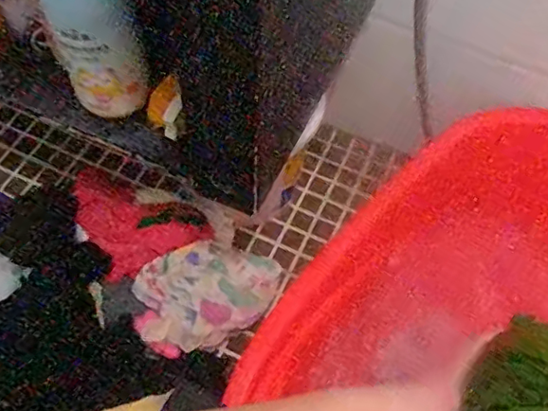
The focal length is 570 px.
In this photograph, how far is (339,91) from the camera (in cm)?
113.7

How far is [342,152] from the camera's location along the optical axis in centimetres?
117.4

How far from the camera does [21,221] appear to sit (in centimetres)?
67.9

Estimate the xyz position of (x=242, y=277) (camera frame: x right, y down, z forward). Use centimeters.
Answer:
(-5.0, 11.5, 90.4)

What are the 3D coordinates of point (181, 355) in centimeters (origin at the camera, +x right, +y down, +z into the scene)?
(-14.0, 22.7, 86.3)

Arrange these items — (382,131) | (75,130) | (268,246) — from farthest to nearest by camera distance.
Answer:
(382,131), (268,246), (75,130)

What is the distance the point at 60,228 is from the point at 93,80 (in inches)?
8.10

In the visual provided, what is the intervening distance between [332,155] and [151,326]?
527mm

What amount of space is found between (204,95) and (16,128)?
0.24m

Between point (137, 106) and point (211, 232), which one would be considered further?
point (211, 232)

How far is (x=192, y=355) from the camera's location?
87.5 centimetres

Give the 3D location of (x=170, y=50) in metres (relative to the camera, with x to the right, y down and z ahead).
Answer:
(-0.120, -0.180, 0.663)

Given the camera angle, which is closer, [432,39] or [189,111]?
[189,111]

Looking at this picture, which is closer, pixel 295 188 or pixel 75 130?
pixel 75 130

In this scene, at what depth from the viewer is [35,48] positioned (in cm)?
55.3

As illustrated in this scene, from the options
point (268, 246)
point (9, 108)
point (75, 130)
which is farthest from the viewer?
point (268, 246)

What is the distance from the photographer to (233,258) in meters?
0.92

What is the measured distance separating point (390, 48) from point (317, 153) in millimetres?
247

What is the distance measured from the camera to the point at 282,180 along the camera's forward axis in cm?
102.6

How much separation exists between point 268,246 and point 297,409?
0.61 meters

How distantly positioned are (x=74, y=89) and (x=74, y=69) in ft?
0.08

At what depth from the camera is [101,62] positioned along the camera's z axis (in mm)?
622

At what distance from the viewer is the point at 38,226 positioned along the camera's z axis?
2.295ft
